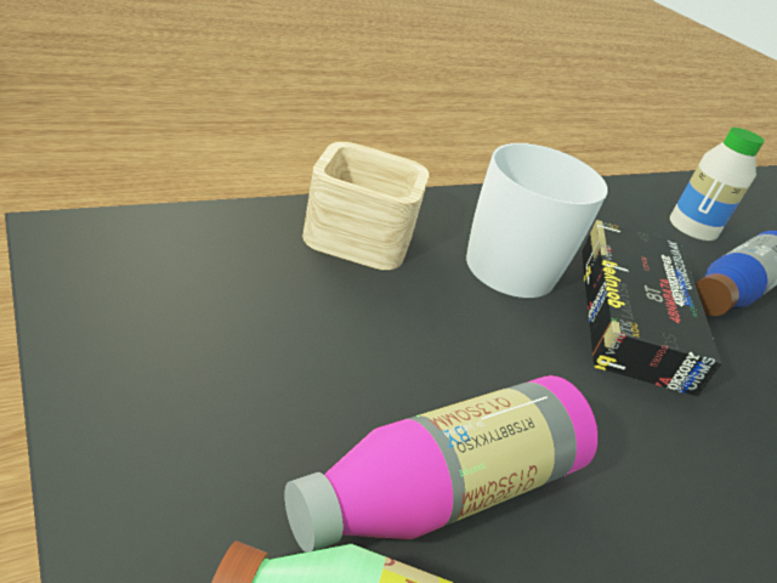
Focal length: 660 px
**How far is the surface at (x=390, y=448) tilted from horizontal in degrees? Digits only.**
24

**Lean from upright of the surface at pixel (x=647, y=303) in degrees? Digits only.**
90

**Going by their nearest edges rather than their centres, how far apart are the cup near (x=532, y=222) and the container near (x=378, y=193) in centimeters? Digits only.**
4.0

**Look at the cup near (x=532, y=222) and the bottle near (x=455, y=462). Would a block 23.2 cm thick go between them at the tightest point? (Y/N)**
N.

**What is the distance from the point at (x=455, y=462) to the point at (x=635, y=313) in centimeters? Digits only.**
21.0

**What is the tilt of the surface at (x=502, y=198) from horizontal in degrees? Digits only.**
89

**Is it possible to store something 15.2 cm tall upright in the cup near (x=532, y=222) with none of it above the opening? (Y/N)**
N.

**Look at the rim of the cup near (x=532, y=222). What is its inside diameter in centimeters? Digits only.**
8.0

